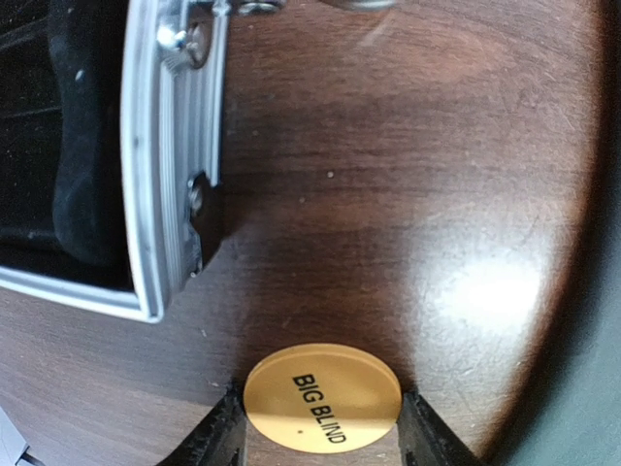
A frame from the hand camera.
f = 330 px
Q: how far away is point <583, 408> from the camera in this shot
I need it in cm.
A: Estimated at 8.4 cm.
